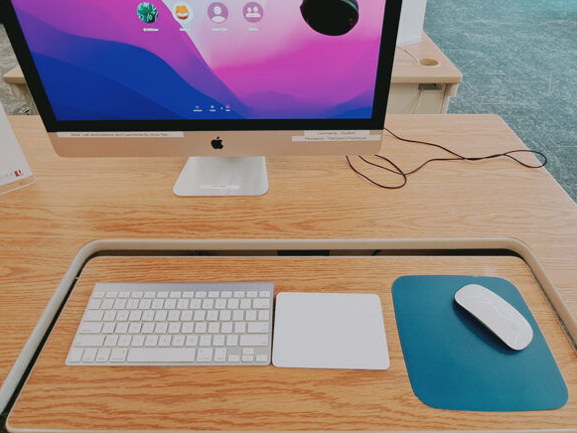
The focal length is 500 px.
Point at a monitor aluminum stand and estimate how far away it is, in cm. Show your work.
Location: (222, 177)
Edge pixels: (175, 182), (266, 174)
Size in pixels = √((266 − 175)² + (182 − 174)²) = 91 px
Physical size ≈ 17.3 cm
Distance = focal length × physical size ÷ size in pixels = 500 × 17.3 ÷ 91 = 95.1 cm
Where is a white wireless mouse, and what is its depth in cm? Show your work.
Location: (496, 315)
Edge pixels: (461, 288), (528, 342)
Size in pixels = √((528 − 461)² + (342 − 288)²) = 86 px
Physical size ≈ 11.8 cm
Distance = focal length × physical size ÷ size in pixels = 500 × 11.8 ÷ 86 = 68.6 cm
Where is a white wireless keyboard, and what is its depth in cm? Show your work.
Location: (176, 325)
Edge pixels: (76, 331), (271, 319)
Size in pixels = √((271 − 76)² + (331 − 319)²) = 195 px
Physical size ≈ 26.6 cm
Distance = focal length × physical size ÷ size in pixels = 500 × 26.6 ÷ 195 = 68.2 cm
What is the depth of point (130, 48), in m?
0.752
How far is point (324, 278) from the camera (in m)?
0.748
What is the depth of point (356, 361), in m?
0.641
